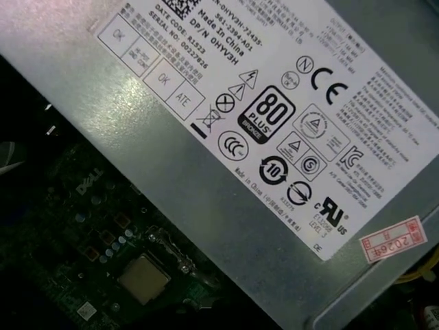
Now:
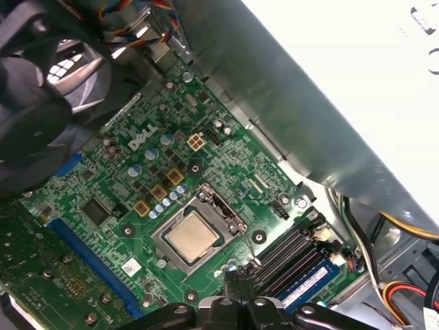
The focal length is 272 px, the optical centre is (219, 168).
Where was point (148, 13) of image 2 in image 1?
hidden
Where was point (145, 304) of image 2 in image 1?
out of view
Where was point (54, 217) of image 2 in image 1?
[6, 264]
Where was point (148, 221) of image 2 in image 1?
[100, 265]
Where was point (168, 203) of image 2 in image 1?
[117, 247]
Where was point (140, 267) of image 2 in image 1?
[95, 310]
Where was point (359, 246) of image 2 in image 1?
hidden
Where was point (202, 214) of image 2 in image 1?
[152, 256]
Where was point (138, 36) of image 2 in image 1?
hidden
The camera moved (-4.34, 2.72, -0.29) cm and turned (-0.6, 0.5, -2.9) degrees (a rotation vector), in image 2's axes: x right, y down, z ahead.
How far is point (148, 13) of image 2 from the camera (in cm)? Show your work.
Same point in image 1: hidden, so can't triangulate
Estimated depth ≈ 16.6 cm
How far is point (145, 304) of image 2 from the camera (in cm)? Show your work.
Same point in image 1: out of view, so can't triangulate
Estimated depth ≈ 22.0 cm
